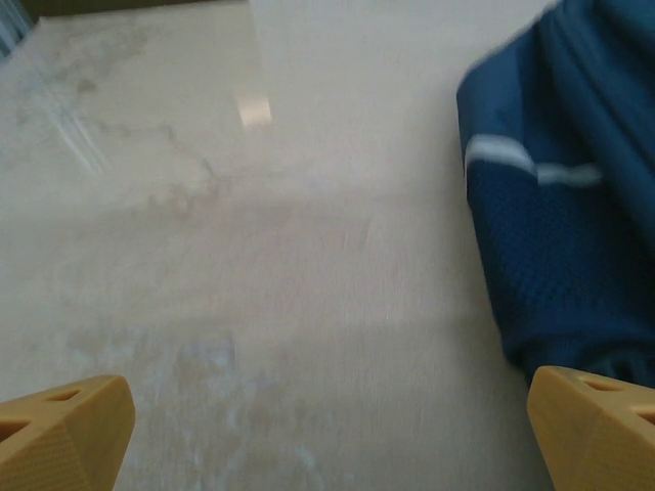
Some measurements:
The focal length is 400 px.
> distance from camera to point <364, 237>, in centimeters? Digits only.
18.7
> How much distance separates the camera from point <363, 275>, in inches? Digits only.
6.9
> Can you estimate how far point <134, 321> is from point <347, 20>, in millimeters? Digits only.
286
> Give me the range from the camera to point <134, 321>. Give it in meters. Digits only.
0.169
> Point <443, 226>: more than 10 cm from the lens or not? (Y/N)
Y.
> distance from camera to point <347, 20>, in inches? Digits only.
12.9
